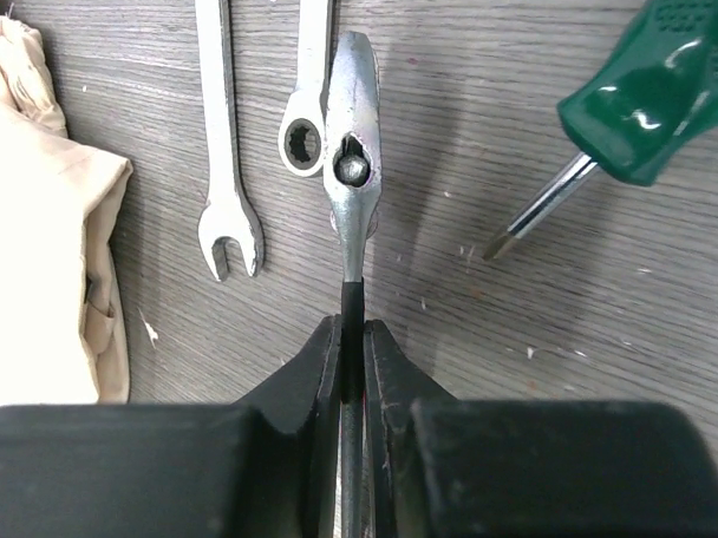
At what distance from the camera does the spot at (294,190) appear? -> 16.6 centimetres
What's the spatial distance between the spot at (294,190) and the spot at (96,258)? -> 12.5 centimetres
Depth of the spot at (313,530) from the viewer? -> 7.1 centimetres
The spot at (612,378) and the spot at (96,258): which is further from the camera? -> the spot at (96,258)
What distance separates the spot at (371,312) from the camera? -> 15.8 centimetres
Find the depth of the spot at (268,137). -> 16.7 centimetres
If you stretched a string from the spot at (572,481) straight to the spot at (612,378), how long would it be? -> 10.3 centimetres
Looking at this photo, what's the depth of the spot at (572,481)? -> 3.0 centimetres
